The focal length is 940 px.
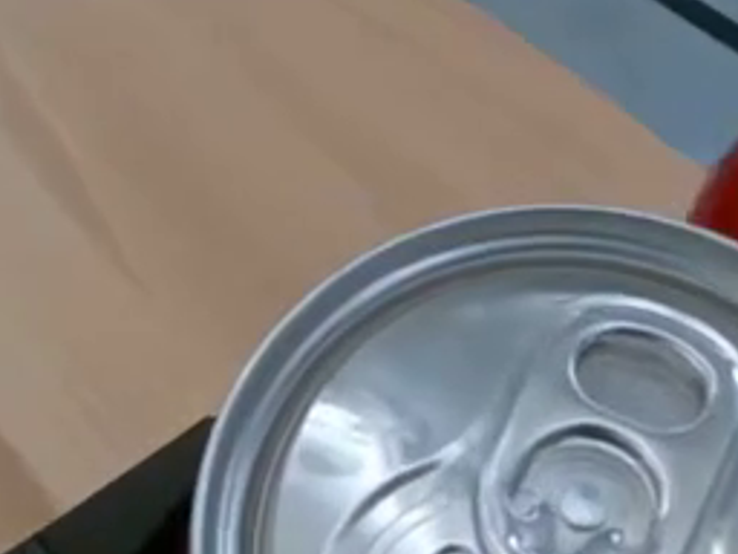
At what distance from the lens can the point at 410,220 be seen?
10.47 inches

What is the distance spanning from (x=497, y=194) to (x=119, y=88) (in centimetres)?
12.2

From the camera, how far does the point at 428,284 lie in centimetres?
7.8

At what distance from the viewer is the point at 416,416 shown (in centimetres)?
7.0

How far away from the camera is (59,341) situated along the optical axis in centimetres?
24.4

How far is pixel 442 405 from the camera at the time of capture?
7.1 centimetres

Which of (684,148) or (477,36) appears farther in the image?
(684,148)

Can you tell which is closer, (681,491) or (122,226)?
(681,491)

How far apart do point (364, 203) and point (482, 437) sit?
204 mm

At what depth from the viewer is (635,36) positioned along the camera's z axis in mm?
1652

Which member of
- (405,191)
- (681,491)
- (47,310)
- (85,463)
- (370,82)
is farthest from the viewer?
(370,82)

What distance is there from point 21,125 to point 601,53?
1469mm

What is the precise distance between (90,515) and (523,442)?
0.038 m

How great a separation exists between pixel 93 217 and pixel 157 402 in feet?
0.207

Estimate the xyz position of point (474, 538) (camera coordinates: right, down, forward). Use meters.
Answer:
(0.007, 0.018, 0.063)

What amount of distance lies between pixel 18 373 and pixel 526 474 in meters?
0.198

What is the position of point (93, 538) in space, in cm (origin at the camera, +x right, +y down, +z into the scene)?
(-2.2, 2.1, 7.6)

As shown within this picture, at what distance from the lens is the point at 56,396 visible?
234 millimetres

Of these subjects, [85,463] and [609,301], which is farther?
[85,463]

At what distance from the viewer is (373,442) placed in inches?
2.72

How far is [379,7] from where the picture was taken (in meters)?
0.320

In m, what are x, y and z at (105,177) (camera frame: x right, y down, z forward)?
(-0.075, -0.028, 0.276)

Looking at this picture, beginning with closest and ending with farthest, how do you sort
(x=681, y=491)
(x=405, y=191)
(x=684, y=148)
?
(x=681, y=491) → (x=405, y=191) → (x=684, y=148)
